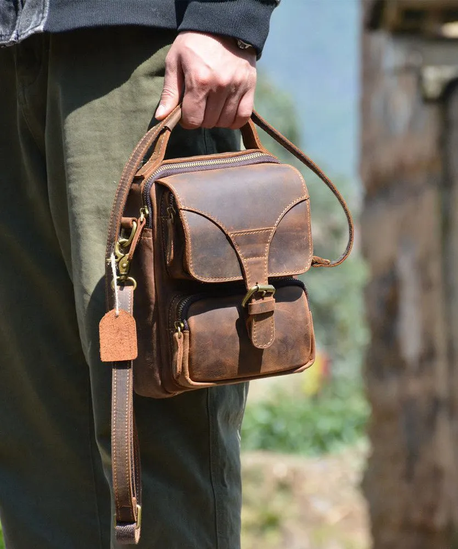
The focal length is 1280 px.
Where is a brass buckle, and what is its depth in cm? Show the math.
Position in the image: (257, 289)
Edges: (241, 302), (273, 286)
Apparent size = √((273 − 241)² + (302 − 286)²) = 36 px
Real size ≈ 3.5 cm
Distance from the camera = focal length × real size / apparent size = 1280 × 3.5 / 36 = 124.4 cm
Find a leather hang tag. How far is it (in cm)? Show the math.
Position in the image: (117, 337)
Edges: (117, 362), (121, 309)
Apparent size = √((121 − 117)² + (362 − 309)²) = 53 px
Real size ≈ 5.2 cm
Distance from the camera = focal length × real size / apparent size = 1280 × 5.2 / 53 = 125.6 cm
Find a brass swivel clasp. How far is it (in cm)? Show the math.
Position in the image: (125, 251)
Edges: (113, 287), (140, 208)
Apparent size = √((140 − 113)² + (287 − 208)²) = 83 px
Real size ≈ 8.3 cm
Distance from the camera = focal length × real size / apparent size = 1280 × 8.3 / 83 = 128.0 cm
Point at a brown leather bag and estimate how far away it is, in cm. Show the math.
Position in the image: (202, 281)
Edges: (117, 538), (258, 117)
Apparent size = √((258 − 117)² + (538 − 117)²) = 444 px
Real size ≈ 45.1 cm
Distance from the camera = focal length × real size / apparent size = 1280 × 45.1 / 444 = 130.0 cm
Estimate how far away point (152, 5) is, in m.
1.310
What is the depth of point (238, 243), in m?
1.300
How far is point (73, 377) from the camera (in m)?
1.405
